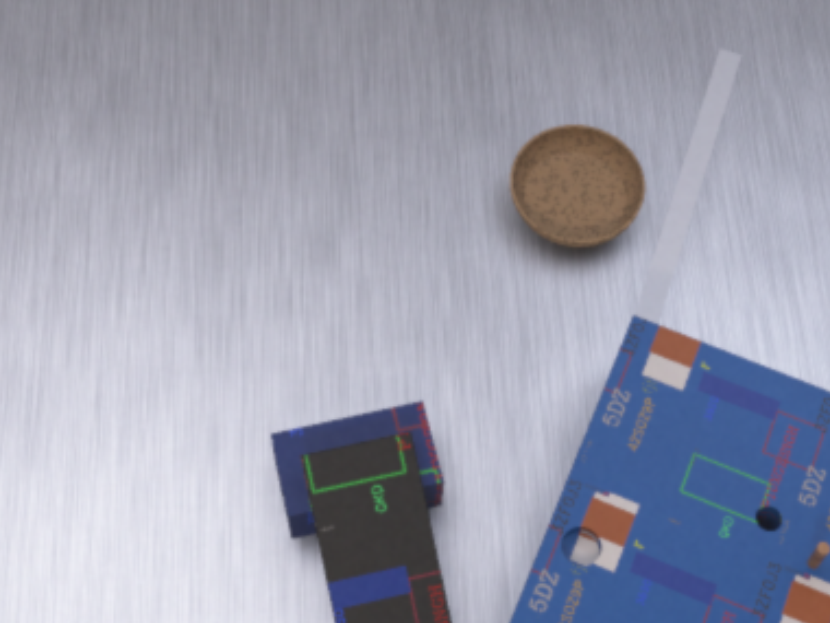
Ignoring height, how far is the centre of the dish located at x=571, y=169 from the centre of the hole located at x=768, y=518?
18cm

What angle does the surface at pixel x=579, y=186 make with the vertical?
90°

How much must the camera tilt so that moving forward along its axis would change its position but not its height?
65°

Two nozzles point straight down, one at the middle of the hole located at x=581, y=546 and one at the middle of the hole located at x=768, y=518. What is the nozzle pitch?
7cm

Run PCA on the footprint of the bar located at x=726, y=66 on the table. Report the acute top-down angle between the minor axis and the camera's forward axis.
70°

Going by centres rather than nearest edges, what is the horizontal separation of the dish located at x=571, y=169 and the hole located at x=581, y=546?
18cm

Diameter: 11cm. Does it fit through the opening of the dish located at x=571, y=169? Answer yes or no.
no

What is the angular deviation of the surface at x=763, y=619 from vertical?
90°

